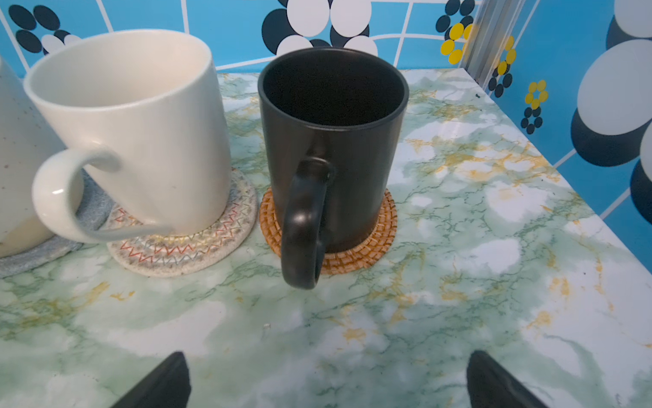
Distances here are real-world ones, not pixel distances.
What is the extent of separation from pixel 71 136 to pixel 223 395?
0.452ft

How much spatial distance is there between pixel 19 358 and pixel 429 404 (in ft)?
0.73

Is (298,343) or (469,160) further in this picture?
(469,160)

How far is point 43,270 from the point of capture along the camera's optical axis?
0.19 m

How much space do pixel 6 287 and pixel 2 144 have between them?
0.296 ft

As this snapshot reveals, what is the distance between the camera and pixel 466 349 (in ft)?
0.57

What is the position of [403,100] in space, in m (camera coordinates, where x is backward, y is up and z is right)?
(-0.145, 0.048, 0.039)

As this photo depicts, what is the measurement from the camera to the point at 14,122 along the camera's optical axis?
0.492ft

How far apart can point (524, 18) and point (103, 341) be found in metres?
0.54

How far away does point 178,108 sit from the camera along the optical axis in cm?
13.0

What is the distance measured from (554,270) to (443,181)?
10.2 centimetres

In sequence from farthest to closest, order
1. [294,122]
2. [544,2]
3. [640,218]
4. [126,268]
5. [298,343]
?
1. [544,2]
2. [640,218]
3. [126,268]
4. [298,343]
5. [294,122]

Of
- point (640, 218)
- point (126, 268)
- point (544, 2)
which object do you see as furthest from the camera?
point (544, 2)

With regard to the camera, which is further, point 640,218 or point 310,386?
point 640,218

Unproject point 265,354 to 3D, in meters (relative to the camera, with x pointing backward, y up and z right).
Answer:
(-0.163, -0.080, -0.034)

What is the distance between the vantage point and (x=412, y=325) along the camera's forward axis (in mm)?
180

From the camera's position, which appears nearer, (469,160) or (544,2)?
(469,160)

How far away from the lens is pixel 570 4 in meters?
0.33

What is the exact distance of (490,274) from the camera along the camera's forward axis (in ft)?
0.68

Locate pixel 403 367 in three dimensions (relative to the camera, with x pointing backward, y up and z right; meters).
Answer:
(-0.165, -0.086, 0.044)

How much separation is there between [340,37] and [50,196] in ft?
1.31

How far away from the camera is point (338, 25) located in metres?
0.40

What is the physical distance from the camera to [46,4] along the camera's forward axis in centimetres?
33.6
